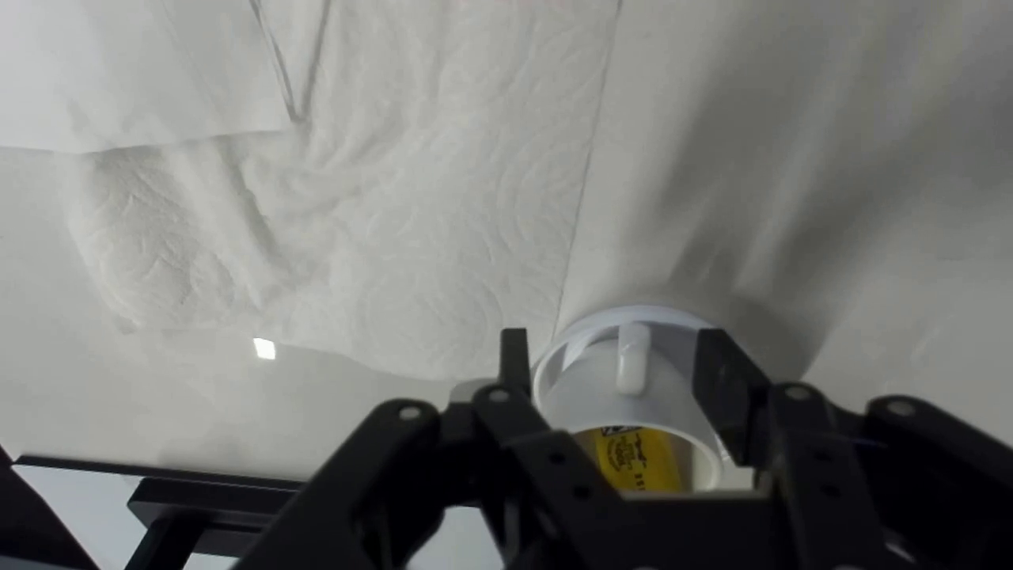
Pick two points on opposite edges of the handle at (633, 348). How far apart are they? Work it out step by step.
Physical size ~ 2.4 cm
Opposite edges: (631, 395), (635, 321)
Apparent size = sqrt((635 - 631)**2 + (395 - 321)**2) = 74 px
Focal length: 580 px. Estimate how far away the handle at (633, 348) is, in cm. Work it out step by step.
Distance = focal length * physical size / apparent size = 580 * 2.4 / 74 = 18.8 cm
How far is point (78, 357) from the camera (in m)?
0.270
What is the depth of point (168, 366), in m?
0.267
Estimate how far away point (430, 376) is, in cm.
24.7
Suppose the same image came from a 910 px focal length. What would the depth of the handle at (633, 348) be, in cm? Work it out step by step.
Distance = focal length * physical size / apparent size = 910 * 2.4 / 74 = 29.5 cm
